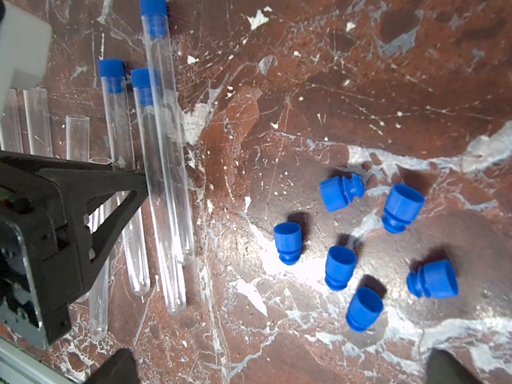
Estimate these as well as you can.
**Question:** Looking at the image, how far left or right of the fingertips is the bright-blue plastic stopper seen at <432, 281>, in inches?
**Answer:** right by 2.8 inches

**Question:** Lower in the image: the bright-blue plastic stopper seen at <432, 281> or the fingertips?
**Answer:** the fingertips

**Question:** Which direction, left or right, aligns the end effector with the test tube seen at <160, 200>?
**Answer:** left

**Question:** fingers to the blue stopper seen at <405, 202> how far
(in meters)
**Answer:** about 0.090 meters

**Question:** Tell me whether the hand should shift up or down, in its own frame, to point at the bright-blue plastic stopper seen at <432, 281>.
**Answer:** down

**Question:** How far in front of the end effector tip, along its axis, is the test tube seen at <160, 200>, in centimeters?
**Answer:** about 13.6 centimeters

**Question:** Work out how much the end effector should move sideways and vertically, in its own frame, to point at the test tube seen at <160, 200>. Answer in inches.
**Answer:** left by 3.3 inches; down by 1.2 inches

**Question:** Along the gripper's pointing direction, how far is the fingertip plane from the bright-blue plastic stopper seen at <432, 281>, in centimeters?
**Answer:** about 5.5 centimeters

